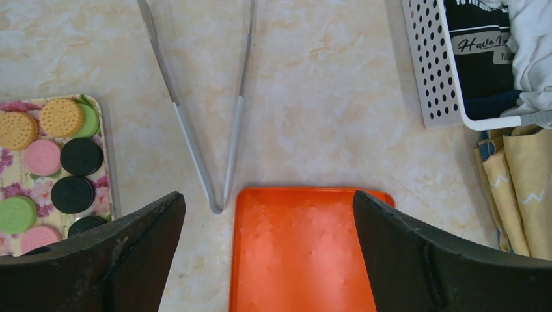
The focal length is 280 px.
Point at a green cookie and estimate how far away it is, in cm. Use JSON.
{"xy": [17, 207], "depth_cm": 33.4}
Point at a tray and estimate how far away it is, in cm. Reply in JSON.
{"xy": [297, 260], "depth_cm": 35.8}
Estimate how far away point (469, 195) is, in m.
0.374
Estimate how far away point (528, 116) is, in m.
0.298
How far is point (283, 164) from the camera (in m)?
0.365
